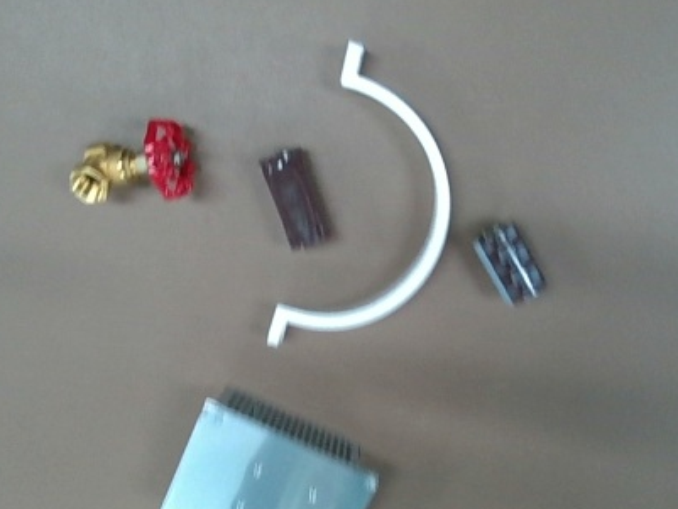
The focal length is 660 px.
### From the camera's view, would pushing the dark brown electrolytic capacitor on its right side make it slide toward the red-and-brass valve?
Yes.

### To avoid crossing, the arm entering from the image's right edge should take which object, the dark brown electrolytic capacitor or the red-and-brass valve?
The dark brown electrolytic capacitor.

